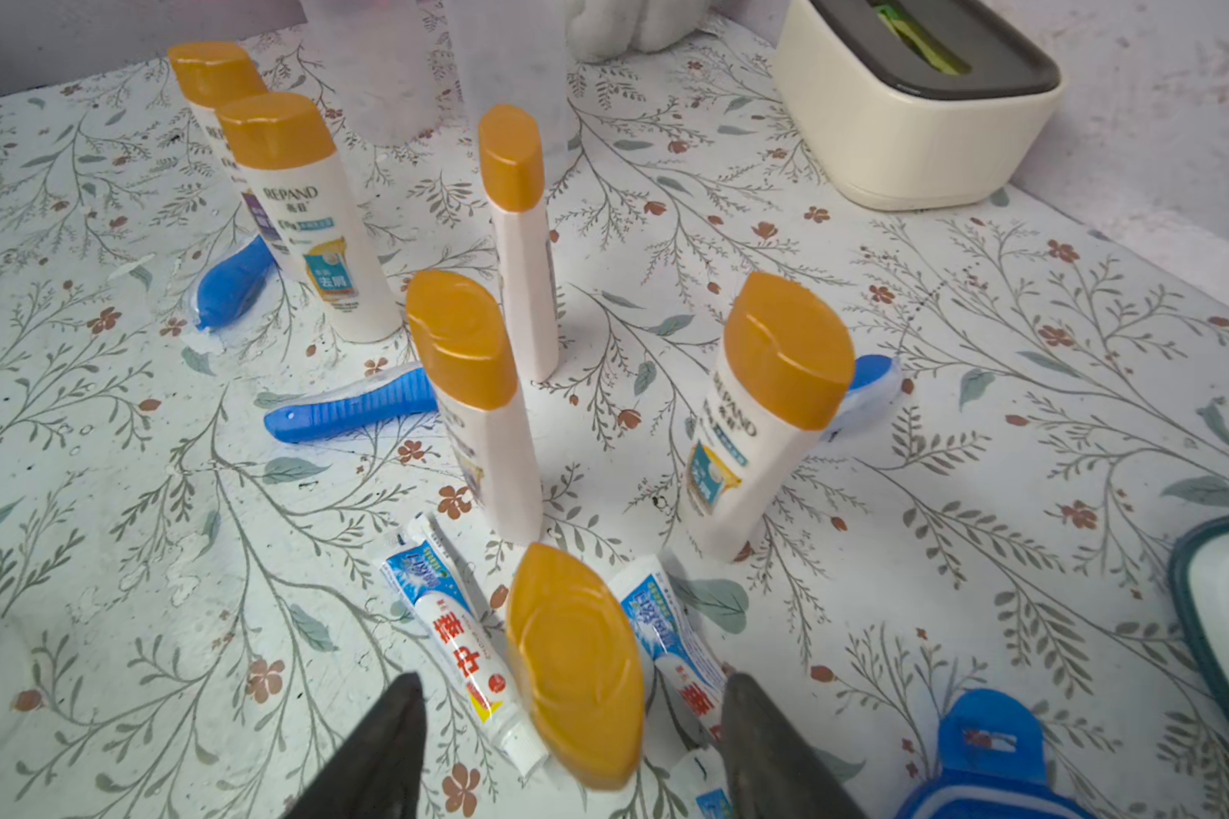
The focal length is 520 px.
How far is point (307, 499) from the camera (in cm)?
24.6
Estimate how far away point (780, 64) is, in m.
0.409
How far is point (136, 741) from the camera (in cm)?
19.3
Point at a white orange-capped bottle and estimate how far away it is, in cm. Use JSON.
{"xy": [280, 138], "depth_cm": 20.7}
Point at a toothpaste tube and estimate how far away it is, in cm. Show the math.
Position in the image: (418, 564)
Edges: (399, 531), (536, 766)
Size in pixels = √((536 - 399)² + (766 - 531)²) = 272 px
Real size ≈ 10.6 cm
Distance from the camera = focal length × real size / size in pixels = 520 × 10.6 / 272 = 20.3 cm
